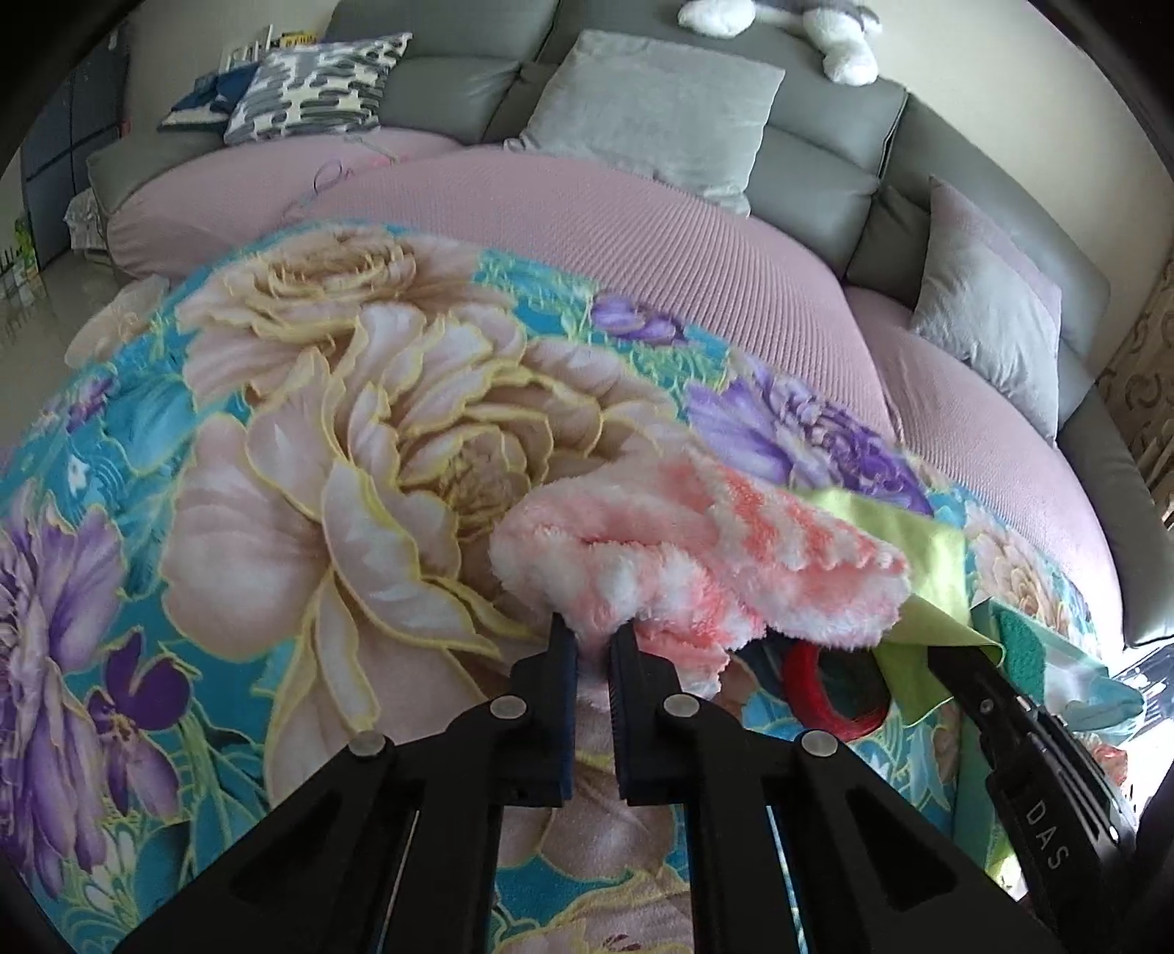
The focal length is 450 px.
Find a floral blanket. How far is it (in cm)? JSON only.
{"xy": [250, 514], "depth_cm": 14.7}
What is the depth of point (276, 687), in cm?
12.1
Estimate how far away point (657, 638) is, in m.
0.119
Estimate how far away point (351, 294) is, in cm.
23.6
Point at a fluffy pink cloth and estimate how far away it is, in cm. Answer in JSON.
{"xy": [682, 544], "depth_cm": 12.5}
